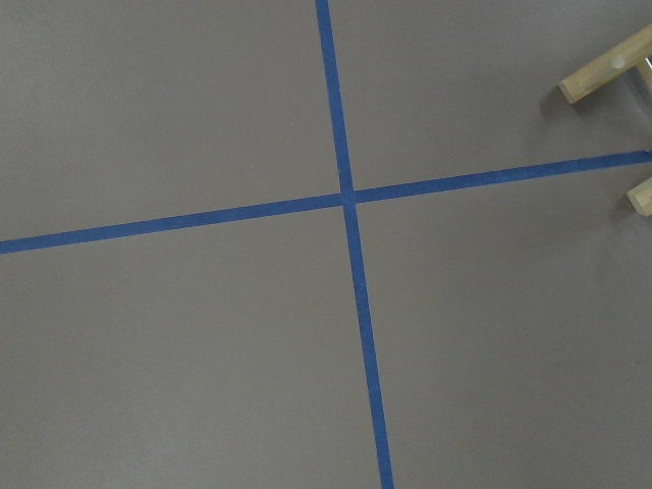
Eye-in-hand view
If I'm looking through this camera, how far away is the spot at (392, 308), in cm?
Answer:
37.6cm.
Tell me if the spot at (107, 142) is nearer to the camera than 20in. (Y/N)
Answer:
Y.
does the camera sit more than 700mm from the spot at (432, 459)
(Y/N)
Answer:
N.
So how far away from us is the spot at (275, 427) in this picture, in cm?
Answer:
38.0cm.
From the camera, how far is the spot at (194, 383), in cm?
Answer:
38.0cm.
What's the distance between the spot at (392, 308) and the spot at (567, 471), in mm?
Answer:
192mm.
